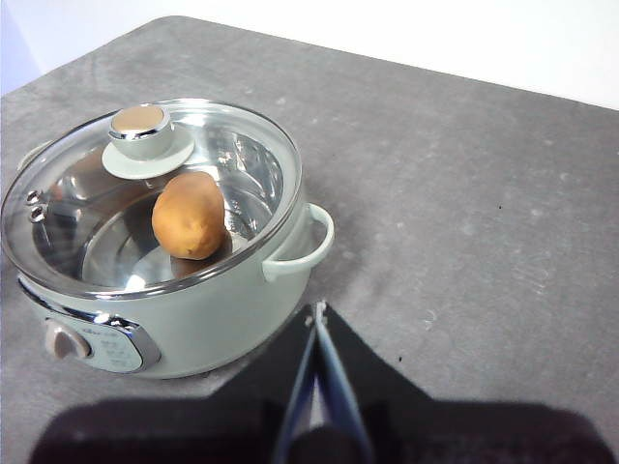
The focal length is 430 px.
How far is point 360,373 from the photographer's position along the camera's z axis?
88 mm

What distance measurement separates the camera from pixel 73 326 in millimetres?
306

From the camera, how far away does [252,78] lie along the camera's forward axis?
2.475ft

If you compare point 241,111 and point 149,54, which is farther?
point 149,54

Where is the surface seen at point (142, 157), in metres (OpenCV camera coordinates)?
(-0.129, -0.054, 0.323)

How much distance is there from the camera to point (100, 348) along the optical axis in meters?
0.315

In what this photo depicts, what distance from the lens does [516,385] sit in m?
0.372

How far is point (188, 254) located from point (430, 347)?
235mm

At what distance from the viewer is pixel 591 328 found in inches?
15.96

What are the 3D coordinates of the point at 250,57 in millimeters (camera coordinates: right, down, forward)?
(-125, -322, 812)

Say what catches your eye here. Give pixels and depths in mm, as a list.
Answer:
- lid (233,145): 436 mm
- orange-brown potato (191,216): 382 mm
- pot (194,320): 315 mm

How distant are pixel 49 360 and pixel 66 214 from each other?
0.135 metres

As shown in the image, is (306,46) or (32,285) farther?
(306,46)

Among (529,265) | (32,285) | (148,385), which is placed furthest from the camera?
(529,265)

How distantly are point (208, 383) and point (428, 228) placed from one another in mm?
286

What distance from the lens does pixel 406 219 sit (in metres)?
0.511

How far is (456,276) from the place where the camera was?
452 mm

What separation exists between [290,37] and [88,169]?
1.897 ft
